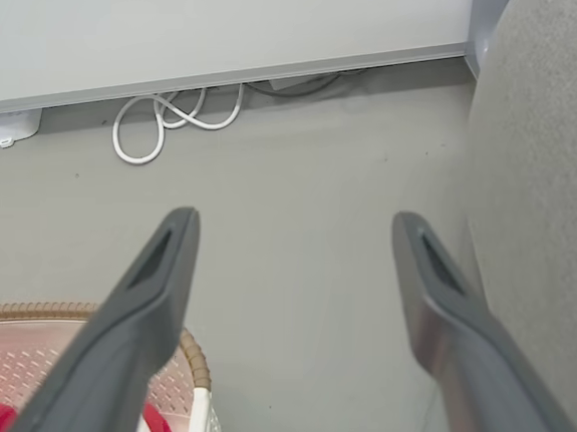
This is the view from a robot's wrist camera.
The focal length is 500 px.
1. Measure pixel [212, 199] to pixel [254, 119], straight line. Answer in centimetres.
16.0
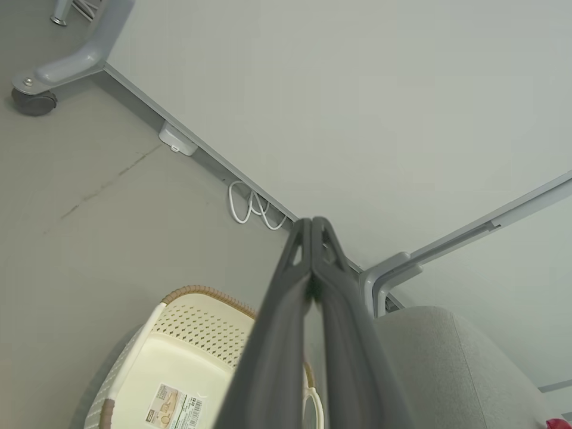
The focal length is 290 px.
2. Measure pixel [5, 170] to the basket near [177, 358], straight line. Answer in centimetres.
42.0
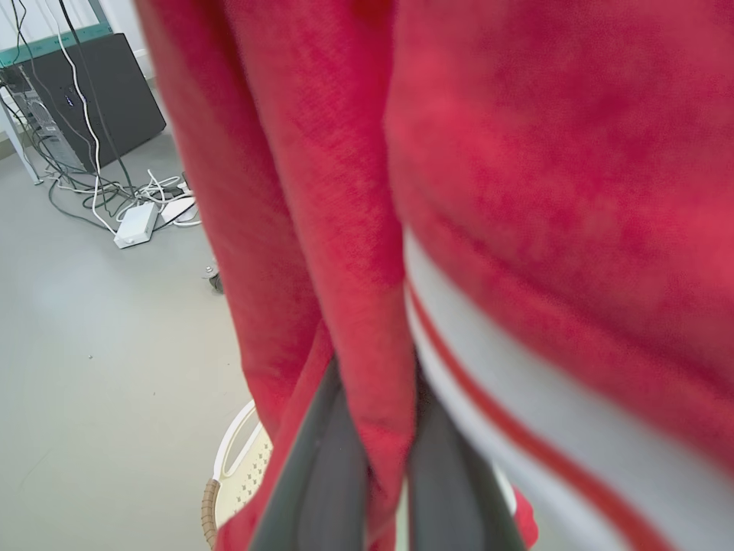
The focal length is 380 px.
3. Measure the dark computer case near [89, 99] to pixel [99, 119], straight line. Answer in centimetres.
9.8
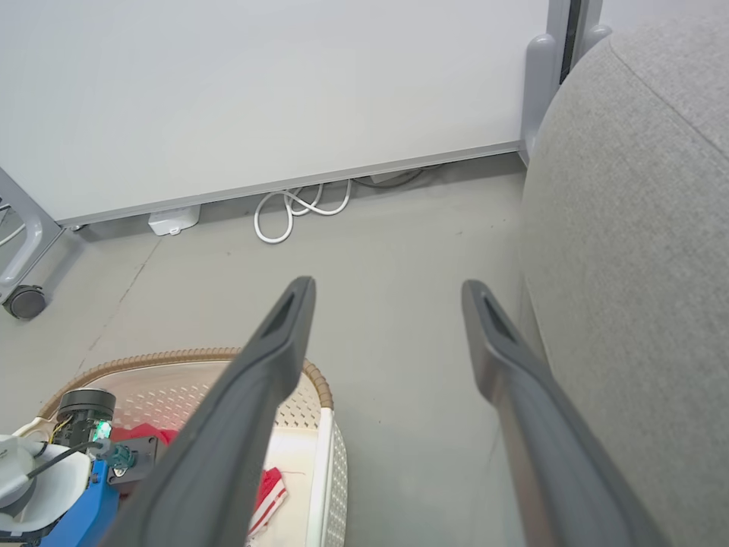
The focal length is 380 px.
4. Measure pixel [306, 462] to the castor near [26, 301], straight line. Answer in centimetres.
63.7
